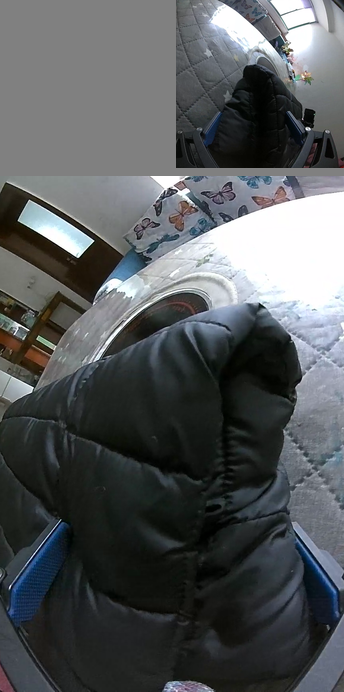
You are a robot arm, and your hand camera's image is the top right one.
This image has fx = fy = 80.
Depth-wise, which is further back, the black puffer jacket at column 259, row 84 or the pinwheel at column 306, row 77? The pinwheel is further.
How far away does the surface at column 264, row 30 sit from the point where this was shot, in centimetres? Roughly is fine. Depth: 154 centimetres.
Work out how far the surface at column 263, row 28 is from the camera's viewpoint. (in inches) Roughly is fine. 59 inches.
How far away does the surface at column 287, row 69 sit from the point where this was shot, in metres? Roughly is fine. 0.94 metres or so.
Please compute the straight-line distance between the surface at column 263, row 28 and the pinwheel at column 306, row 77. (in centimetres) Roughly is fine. About 152 centimetres, straight-line.
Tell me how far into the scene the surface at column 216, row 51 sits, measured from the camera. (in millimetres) It's roughly 161 millimetres from the lens.
